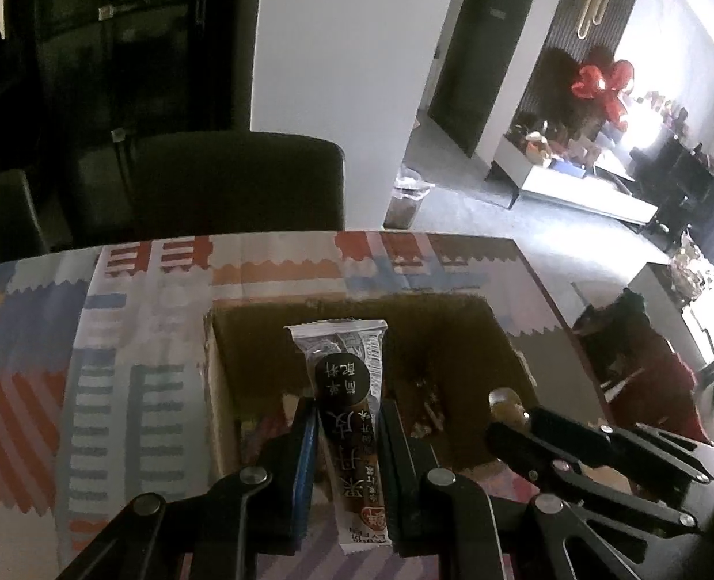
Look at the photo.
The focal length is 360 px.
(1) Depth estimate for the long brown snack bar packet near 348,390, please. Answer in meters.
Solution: 0.1
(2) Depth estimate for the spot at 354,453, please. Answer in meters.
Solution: 0.1
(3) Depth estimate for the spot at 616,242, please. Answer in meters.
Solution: 2.4
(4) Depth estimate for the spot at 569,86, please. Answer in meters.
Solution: 1.9
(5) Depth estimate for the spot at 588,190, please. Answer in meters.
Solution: 2.2
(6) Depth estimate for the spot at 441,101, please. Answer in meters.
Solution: 3.0
